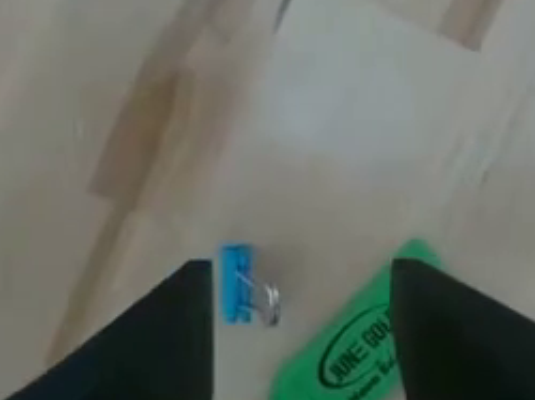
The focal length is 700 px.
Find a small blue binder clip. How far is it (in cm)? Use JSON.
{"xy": [247, 294], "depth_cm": 14.9}
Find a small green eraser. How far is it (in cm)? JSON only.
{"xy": [332, 383], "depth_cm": 15.2}
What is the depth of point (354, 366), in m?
0.152
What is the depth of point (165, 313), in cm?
8.3
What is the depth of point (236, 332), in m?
0.151
